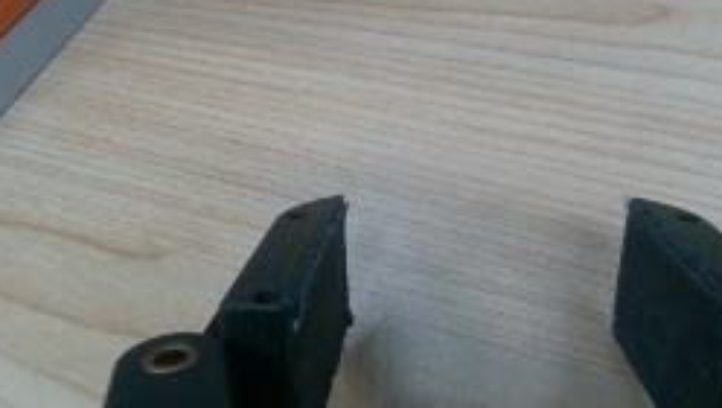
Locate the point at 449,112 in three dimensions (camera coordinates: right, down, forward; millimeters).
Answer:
(20, -20, 139)

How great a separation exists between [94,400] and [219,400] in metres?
0.065

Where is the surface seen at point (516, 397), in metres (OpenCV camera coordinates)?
(0.026, 0.032, 0.103)

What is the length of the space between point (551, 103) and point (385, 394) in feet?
0.238

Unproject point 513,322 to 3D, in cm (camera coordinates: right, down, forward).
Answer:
(2.7, 2.1, 11.1)

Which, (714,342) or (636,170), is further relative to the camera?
(636,170)

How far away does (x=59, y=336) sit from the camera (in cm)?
12.2

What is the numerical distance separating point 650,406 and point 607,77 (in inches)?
2.91

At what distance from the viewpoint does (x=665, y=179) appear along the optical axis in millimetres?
122

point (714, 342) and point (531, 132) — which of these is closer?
point (714, 342)

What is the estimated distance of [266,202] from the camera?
0.435 feet

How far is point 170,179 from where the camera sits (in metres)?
0.139

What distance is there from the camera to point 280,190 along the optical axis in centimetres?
13.4

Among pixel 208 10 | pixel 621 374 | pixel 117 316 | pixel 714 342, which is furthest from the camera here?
pixel 208 10

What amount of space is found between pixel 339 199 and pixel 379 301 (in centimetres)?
2.8

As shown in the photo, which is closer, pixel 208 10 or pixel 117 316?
pixel 117 316

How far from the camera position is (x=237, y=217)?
0.431 feet

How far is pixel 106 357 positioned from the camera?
0.388 feet

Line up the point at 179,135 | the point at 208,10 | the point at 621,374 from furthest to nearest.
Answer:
the point at 208,10
the point at 179,135
the point at 621,374

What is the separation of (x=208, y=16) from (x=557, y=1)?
8.8cm

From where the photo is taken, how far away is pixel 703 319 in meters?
0.068

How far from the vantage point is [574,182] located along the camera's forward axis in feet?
0.409

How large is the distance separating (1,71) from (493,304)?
0.405 feet
